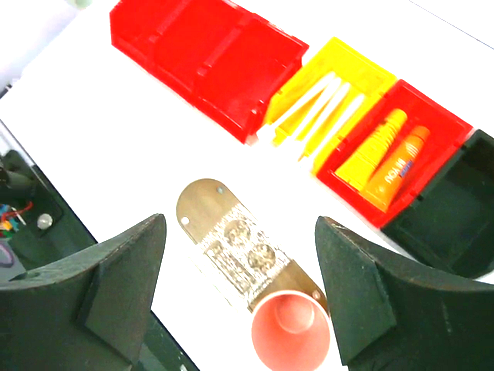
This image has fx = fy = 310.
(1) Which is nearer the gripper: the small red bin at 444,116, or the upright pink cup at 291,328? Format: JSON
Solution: {"result": "upright pink cup"}
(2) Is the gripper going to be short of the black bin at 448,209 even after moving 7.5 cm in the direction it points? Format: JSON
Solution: {"result": true}
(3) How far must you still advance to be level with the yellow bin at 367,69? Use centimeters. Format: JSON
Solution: {"result_cm": 34.5}
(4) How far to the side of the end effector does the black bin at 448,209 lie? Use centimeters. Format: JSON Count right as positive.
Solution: {"right_cm": 30.7}
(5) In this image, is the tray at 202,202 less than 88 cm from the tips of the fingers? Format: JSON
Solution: {"result": true}
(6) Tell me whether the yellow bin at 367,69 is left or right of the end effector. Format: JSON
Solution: {"result": "right"}
